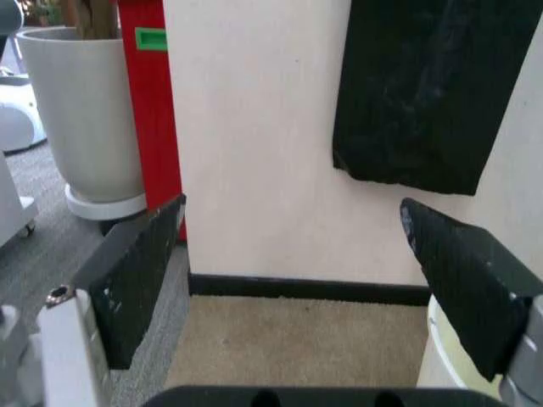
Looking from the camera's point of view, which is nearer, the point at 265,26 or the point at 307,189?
the point at 265,26

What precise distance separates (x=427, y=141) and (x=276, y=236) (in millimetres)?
391

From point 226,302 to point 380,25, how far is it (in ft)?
2.081

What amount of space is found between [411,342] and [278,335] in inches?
13.68

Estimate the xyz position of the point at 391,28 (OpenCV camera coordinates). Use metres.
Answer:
(0.228, -0.248, 0.513)

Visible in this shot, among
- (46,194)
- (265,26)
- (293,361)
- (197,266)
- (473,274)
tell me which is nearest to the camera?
(473,274)

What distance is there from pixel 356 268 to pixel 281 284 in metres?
0.214

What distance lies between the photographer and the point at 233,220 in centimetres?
72.9

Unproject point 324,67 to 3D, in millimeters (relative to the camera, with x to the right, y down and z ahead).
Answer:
(117, -221, 588)

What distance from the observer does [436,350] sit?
15.07 inches

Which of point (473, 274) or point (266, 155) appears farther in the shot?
point (266, 155)

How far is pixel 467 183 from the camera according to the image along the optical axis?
0.600m

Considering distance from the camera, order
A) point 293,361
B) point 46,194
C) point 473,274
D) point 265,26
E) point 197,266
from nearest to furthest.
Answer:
point 473,274 → point 265,26 → point 293,361 → point 197,266 → point 46,194

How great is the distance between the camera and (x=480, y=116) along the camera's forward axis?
552 millimetres

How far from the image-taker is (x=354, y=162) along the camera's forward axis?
0.617 m

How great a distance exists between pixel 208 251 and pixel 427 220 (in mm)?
707

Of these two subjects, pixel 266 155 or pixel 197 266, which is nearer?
pixel 266 155

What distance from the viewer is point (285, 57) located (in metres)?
0.584

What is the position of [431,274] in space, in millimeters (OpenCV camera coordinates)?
(63, 20, 106)

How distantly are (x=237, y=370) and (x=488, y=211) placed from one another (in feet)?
2.227

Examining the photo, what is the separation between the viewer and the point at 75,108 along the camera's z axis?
799mm

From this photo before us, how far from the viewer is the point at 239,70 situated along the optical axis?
0.598m

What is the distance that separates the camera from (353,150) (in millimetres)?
605
